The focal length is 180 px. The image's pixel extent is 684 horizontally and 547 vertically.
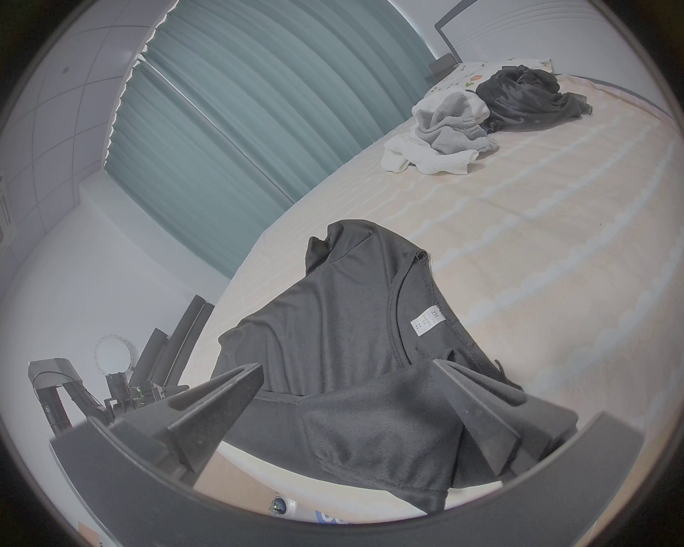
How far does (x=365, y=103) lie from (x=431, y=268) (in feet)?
5.205

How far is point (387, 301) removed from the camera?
221mm

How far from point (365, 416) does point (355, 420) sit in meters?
0.011

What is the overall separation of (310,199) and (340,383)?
1.073 m

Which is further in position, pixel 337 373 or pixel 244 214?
pixel 244 214

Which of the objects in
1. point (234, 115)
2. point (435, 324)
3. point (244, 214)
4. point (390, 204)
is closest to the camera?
point (435, 324)

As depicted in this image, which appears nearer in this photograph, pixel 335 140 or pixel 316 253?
pixel 316 253

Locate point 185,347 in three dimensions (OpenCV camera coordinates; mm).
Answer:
(-1797, 845, 1641)

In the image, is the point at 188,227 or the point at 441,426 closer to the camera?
the point at 441,426

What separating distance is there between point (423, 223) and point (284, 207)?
1747 millimetres

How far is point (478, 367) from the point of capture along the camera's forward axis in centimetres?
11.6

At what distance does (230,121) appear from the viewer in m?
1.158

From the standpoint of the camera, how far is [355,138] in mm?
1308

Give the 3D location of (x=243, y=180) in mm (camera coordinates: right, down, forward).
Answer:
(-956, -906, 1553)

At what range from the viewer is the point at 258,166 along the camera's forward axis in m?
1.472

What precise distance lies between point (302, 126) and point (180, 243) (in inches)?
87.99

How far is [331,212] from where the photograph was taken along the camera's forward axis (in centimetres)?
59.9

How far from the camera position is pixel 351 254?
0.337 m

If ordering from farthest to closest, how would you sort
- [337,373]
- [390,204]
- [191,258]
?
[191,258], [390,204], [337,373]

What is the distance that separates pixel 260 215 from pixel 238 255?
747 millimetres

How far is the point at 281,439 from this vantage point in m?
0.174

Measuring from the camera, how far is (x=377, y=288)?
9.68 inches

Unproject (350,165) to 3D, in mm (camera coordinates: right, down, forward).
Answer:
(51, -646, 1015)
